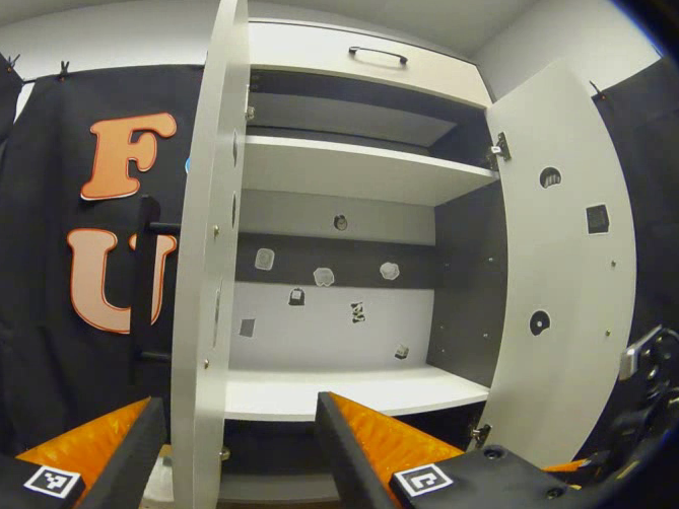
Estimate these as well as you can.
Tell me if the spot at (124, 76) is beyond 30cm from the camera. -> Yep.
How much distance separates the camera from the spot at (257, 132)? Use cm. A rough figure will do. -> 77cm.
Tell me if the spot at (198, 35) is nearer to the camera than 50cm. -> Nope.
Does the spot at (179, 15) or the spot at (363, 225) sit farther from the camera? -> The spot at (179, 15).
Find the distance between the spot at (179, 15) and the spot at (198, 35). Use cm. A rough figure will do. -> 22cm.
